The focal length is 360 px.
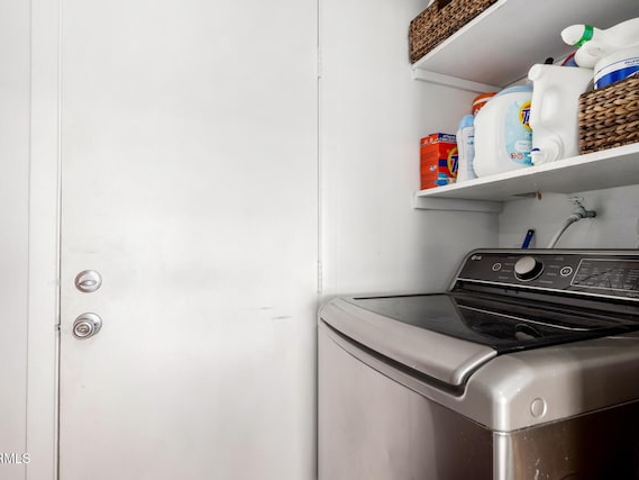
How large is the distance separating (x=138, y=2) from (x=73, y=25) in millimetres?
192

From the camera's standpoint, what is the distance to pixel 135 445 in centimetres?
100

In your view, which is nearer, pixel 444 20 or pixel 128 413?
pixel 128 413

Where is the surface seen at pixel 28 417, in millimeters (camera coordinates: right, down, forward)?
(-775, 473, 929)

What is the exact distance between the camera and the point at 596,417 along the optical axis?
0.55 metres

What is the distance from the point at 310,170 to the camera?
48.1 inches

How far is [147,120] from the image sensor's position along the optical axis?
1.04m

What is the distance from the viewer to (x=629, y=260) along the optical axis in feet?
2.89

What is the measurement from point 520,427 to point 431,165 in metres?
1.00

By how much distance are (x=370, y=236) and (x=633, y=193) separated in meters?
0.81

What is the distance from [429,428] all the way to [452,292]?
75 cm

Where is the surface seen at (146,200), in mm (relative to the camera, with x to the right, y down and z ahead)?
(-509, -115, 1035)

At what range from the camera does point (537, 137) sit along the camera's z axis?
972 millimetres

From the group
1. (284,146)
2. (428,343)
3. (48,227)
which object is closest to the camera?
(428,343)

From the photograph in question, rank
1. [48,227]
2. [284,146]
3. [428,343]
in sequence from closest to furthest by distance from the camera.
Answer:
[428,343], [48,227], [284,146]

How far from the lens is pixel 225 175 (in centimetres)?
112

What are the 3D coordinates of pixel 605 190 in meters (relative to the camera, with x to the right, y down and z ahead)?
(0.94, -0.16, 1.20)

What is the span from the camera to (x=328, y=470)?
3.40ft

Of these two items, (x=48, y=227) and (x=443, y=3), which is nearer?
(x=48, y=227)

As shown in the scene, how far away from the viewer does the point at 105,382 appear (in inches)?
38.6

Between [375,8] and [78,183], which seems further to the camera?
[375,8]

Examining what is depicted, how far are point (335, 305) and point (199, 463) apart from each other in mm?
630

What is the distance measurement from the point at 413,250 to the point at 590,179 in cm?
57
